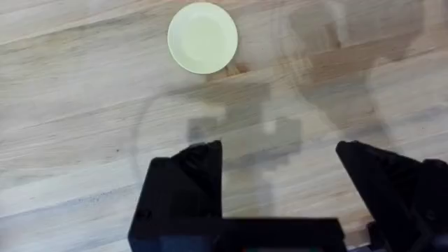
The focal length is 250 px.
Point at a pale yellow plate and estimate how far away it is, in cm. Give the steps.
Pixel: (203, 37)
Edge pixels: (167, 38), (238, 38)
Size in pixels = 238 - 167 = 71 px
True size ~ 11.7 cm
Depth = focal length * true size / size in pixels = 250 * 11.7 / 71 = 41.2 cm
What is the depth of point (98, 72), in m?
0.423
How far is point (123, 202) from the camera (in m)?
0.443
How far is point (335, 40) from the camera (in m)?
0.437
